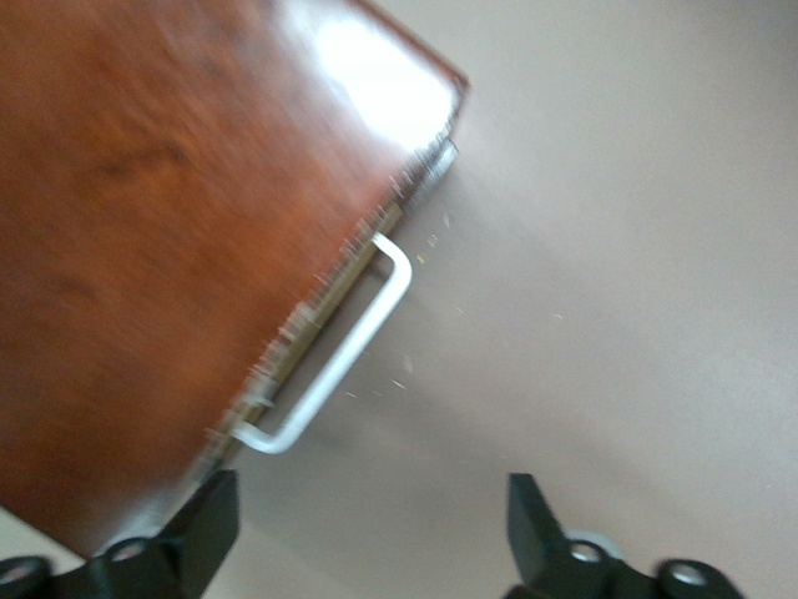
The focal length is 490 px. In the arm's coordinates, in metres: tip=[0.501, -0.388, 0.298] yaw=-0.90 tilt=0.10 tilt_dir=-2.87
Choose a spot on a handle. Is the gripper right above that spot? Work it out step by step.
Handle: at (355, 336)
Going straight down, the gripper lands at: (404, 312)
Offset right in the picture ≈ -0.029 m
Offset up in the picture ≈ 0.008 m (measured parallel to the ground, though from here the point appears below the landing spot)
Picture right, in the arm's axes = (cos(yaw), sin(yaw)) = (cos(-0.90), sin(-0.90)) = (0.622, -0.783)
Picture up, in the arm's axes = (-sin(yaw), cos(yaw)) = (0.783, 0.622)
Move = offset right × picture right + offset up × picture up = -0.029 × (0.622, -0.783) + 0.008 × (0.783, 0.622) = (-0.012, 0.028) m
New position = tip + move = (0.501, -0.388) + (-0.012, 0.028) = (0.489, -0.360) m
Distance to move = √((-0.012)² + 0.028²) = 0.030 m
Lined up (within 0.02 m)? 0.030 ≥ 0.02, so no
